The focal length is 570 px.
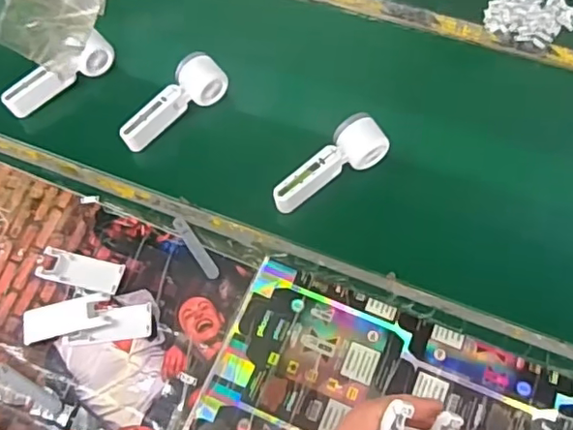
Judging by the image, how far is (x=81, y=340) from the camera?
667mm

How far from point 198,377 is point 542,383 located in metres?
0.378

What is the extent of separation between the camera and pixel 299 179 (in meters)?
0.724

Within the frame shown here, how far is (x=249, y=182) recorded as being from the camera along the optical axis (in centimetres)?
89.7

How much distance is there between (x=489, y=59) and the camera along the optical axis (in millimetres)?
851

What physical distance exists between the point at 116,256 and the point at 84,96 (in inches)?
11.36

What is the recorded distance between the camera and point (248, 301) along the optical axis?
2.229 feet

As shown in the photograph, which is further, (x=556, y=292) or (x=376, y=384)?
(x=556, y=292)

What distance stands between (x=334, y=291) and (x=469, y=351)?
166 mm

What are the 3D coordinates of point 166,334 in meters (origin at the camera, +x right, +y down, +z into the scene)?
(-0.140, 0.140, 0.669)

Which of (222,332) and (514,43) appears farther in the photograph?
(514,43)

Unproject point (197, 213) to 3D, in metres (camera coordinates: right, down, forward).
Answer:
(-0.115, -0.002, 0.741)

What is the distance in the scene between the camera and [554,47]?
0.827 m

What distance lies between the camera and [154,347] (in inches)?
26.14

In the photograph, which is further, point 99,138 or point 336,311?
point 99,138

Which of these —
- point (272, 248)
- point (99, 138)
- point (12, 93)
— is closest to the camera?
point (272, 248)

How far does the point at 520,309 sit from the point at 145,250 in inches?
27.90

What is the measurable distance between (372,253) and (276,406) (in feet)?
1.205

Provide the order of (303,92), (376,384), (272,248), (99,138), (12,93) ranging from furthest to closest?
(303,92) → (99,138) → (12,93) → (272,248) → (376,384)

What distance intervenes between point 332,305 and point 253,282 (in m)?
0.099

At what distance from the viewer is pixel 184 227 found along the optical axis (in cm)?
72.2

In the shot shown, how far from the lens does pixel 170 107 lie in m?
0.791

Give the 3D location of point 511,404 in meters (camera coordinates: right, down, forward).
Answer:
(0.241, 0.203, 0.612)
